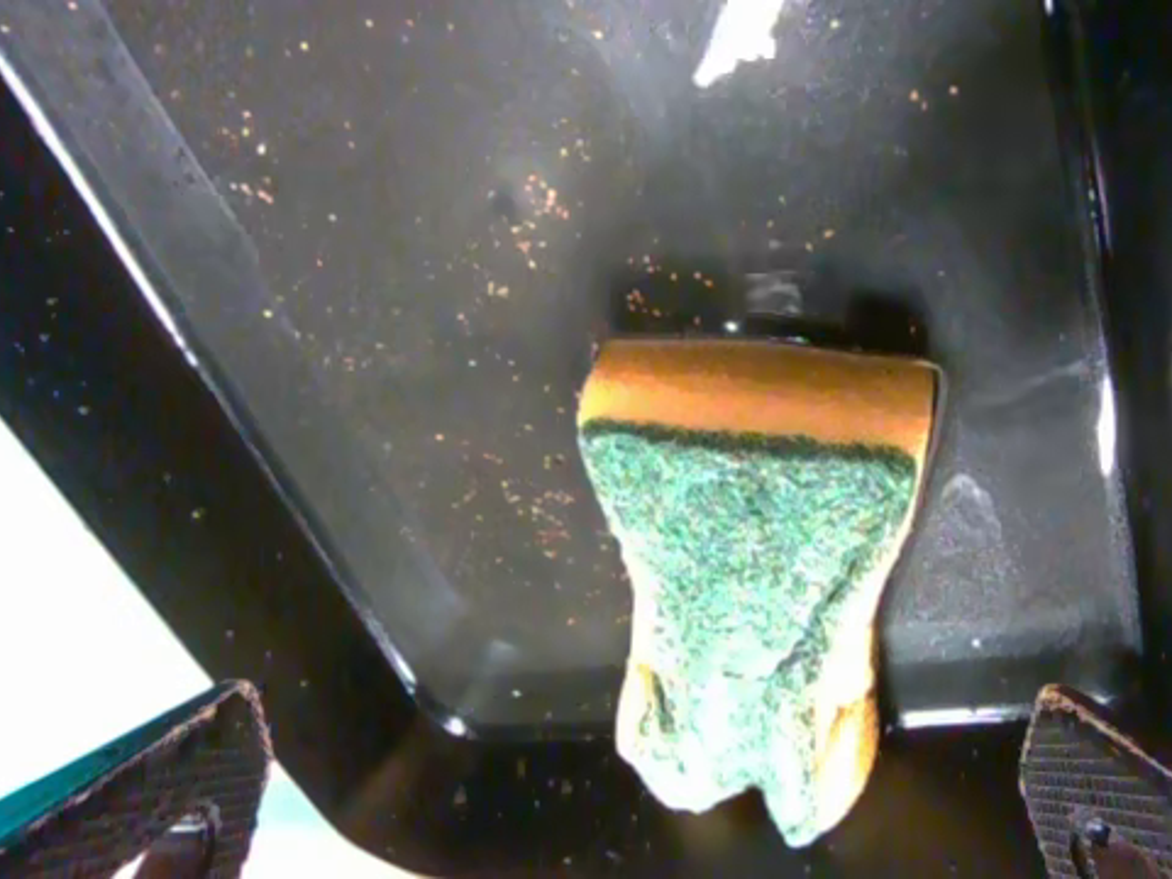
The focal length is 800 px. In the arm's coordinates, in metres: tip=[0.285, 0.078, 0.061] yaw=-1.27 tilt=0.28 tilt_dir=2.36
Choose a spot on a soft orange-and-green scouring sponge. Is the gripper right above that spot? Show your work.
Soft orange-and-green scouring sponge: pixel (750, 438)
Where the gripper would land: (703, 525)
Error right in the image: about 0.006 m
Error up in the image: about 0.016 m
Image right, in the arm's axes = (cos(yaw), sin(yaw)) = (cos(-1.27), sin(-1.27)) = (0.296, -0.955)
Image up, in the arm's axes = (-sin(yaw), cos(yaw)) = (0.955, 0.296)
Move = error right * image right + error up * image up = 0.006 * (0.296, -0.955) + 0.016 * (0.955, 0.296) = (0.017, -0.001) m
New position = tip + move = (0.285, 0.078) + (0.017, -0.001) = (0.302, 0.077) m
Length of the move = sqrt(0.017^2 + (-0.001)^2) = 0.017 m
Lined up (within 0.02 m)? 0.017 < 0.02, so yes
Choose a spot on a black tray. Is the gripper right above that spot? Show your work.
Black tray: pixel (294, 416)
Where the gripper would land: (703, 525)
Error right in the image: about -0.098 m
Error up in the image: about -0.009 m, after correcting for the viewing angle (in raw pixels, the point is above the landing spot)
Image right, in the arm's axes = (cos(yaw), sin(yaw)) = (cos(-1.27), sin(-1.27)) = (0.296, -0.955)
Image up, in the arm's axes = (-sin(yaw), cos(yaw)) = (0.955, 0.296)
Move = error right * image right + error up * image up = -0.098 * (0.296, -0.955) + (-0.009) * (0.955, 0.296) = (-0.038, 0.091) m
New position = tip + move = (0.285, 0.078) + (-0.038, 0.091) = (0.247, 0.169) m
Length of the move = sqrt((-0.038)^2 + 0.091^2) = 0.099 m
Lined up (within 0.02 m)? 0.099 >= 0.02, so no
